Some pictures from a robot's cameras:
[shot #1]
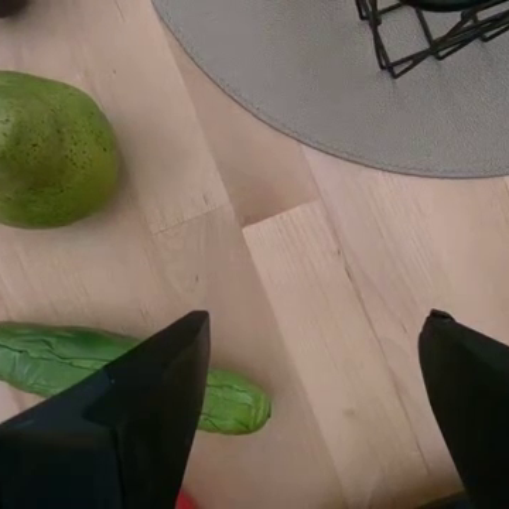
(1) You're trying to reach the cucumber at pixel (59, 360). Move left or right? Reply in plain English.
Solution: Left, judging by the image.
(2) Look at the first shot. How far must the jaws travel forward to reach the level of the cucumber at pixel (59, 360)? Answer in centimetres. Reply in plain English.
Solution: Around 8.8 cm forward.
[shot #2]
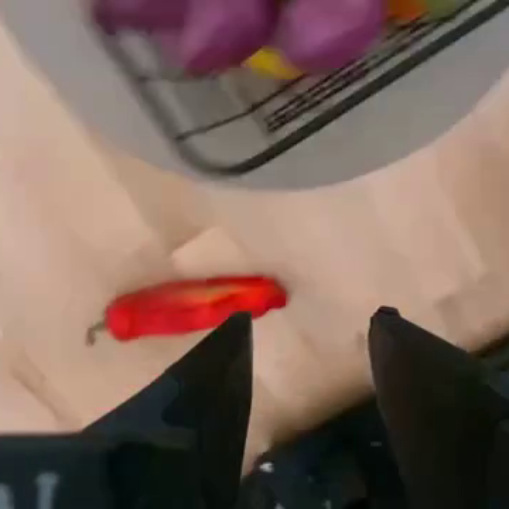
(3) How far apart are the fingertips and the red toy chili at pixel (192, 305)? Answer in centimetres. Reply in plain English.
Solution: My estimate: 21.8 cm.
